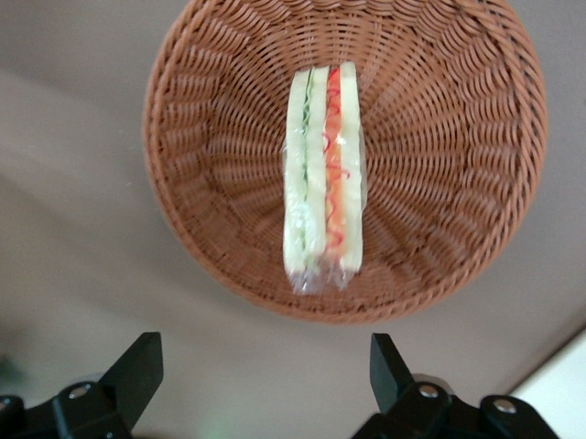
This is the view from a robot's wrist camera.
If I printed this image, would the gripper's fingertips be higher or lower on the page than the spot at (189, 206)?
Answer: lower
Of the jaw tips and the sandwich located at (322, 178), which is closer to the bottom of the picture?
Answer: the jaw tips
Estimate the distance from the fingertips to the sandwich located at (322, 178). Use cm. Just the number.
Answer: 10.7
